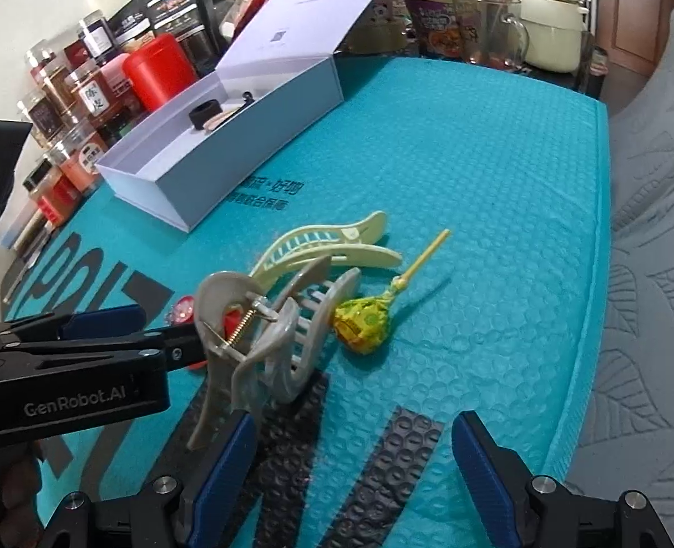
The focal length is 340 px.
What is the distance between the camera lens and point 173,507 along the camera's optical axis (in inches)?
2.45

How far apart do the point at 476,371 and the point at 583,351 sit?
0.056 meters

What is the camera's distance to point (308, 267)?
0.585 feet

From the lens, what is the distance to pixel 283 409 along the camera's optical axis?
158 mm

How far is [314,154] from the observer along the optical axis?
288 mm

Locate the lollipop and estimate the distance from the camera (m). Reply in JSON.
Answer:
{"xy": [361, 325], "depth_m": 0.154}

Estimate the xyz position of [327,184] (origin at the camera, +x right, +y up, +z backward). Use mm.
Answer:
(-8, 69, -255)

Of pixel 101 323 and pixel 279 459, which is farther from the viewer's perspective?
pixel 101 323

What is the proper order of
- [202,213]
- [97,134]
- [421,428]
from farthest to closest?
[97,134] → [202,213] → [421,428]

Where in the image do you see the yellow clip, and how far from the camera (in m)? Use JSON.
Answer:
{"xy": [328, 247], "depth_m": 0.189}

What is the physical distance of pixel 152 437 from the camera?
16.4 cm

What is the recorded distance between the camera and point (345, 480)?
0.425 ft

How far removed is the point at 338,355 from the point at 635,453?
0.718ft

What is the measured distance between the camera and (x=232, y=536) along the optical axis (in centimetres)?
12.1

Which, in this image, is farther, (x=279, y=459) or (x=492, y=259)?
(x=492, y=259)

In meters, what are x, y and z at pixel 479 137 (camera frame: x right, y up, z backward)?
(0.112, 0.114, -0.247)

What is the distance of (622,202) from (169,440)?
63.4 centimetres

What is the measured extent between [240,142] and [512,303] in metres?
0.245

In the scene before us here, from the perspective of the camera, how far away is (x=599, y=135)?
0.213m
